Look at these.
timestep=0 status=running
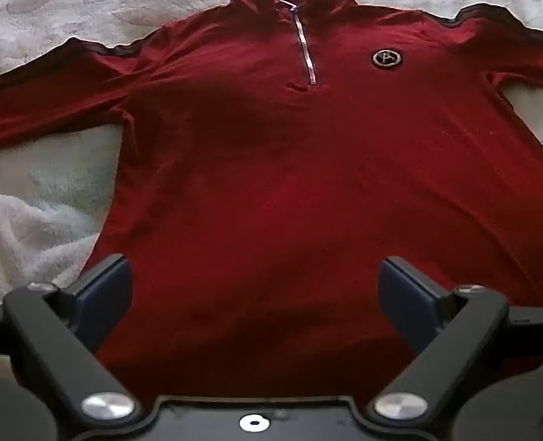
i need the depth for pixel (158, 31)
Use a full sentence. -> The camera depth at pixel (158, 31) is 69.7 centimetres.
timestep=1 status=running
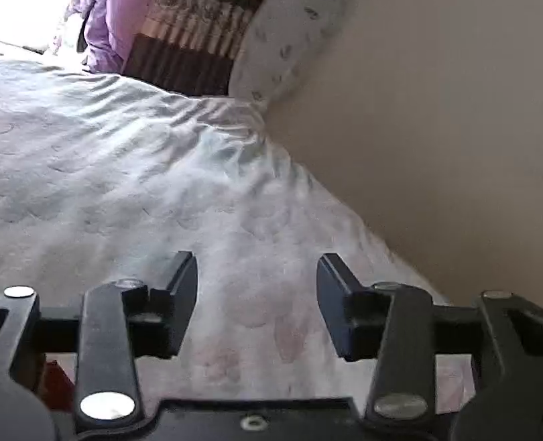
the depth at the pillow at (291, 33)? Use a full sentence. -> Measured from the camera, the pillow at (291, 33) is 202.5 centimetres away.
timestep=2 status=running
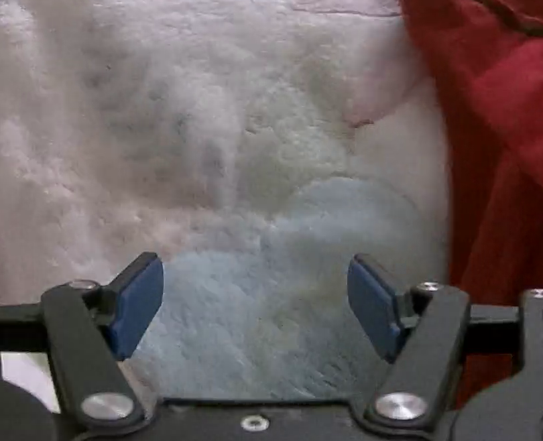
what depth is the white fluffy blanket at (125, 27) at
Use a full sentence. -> As far as I can tell, the white fluffy blanket at (125, 27) is 25.8 centimetres from the camera.
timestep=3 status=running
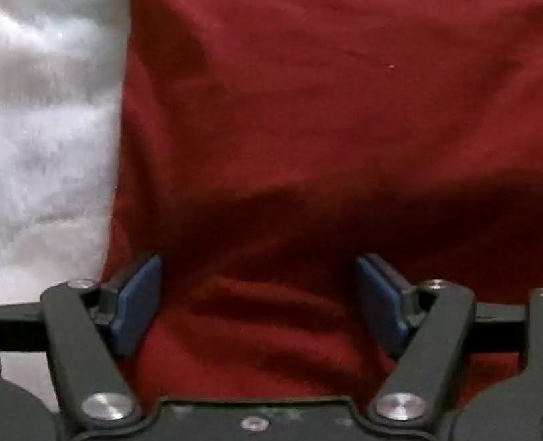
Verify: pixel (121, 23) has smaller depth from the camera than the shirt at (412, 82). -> no
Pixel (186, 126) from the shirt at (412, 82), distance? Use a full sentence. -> The Euclidean distance from pixel (186, 126) to the shirt at (412, 82) measures 8.2 centimetres.
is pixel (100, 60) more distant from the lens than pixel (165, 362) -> yes
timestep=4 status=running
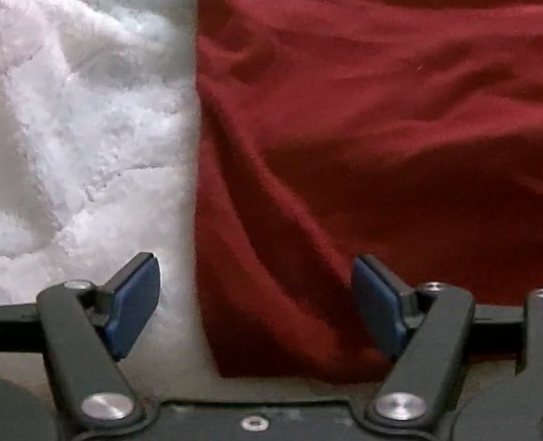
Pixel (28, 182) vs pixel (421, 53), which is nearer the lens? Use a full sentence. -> From the camera's viewpoint, the closer of pixel (28, 182) and pixel (421, 53) is pixel (28, 182).
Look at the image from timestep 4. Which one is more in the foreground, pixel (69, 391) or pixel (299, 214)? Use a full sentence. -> In the comparison between pixel (69, 391) and pixel (299, 214), the closer to the camera is pixel (69, 391).
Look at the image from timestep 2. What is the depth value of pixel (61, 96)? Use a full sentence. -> Relative to the camera, pixel (61, 96) sits at a depth of 23.8 centimetres.
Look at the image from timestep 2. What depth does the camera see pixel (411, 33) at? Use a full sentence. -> Relative to the camera, pixel (411, 33) sits at a depth of 26.1 centimetres.
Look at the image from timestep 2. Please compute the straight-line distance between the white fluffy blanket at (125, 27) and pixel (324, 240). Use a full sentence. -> Taking depth into account, the white fluffy blanket at (125, 27) and pixel (324, 240) are 16.1 centimetres apart.
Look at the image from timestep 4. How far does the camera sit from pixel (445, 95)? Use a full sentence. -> Pixel (445, 95) has a depth from the camera of 21.3 centimetres.
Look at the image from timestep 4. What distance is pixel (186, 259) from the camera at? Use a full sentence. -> Looking through the camera, pixel (186, 259) is about 17.4 centimetres away.
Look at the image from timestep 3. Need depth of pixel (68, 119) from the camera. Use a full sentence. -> The camera is separated from pixel (68, 119) by 18.1 centimetres.
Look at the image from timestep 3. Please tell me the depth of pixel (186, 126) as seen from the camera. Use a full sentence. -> As far as I can tell, pixel (186, 126) is 16.7 centimetres from the camera.
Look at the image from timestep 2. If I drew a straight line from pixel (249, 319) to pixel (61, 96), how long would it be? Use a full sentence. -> From pixel (249, 319) to pixel (61, 96) it is 14.8 centimetres.
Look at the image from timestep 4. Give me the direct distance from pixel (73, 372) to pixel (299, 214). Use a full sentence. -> Measured in 3D, the distance from pixel (73, 372) to pixel (299, 214) is 11.7 centimetres.
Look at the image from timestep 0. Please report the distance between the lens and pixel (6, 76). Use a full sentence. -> The distance between the lens and pixel (6, 76) is 60.2 centimetres.
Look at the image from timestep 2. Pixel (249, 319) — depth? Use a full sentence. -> Pixel (249, 319) has a depth from the camera of 19.0 centimetres.
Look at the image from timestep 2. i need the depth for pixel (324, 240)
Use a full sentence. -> The camera's distance to pixel (324, 240) comes out to 20.9 centimetres.
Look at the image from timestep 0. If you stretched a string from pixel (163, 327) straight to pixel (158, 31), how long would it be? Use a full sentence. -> A straight line from pixel (163, 327) to pixel (158, 31) would be 49.1 centimetres long.
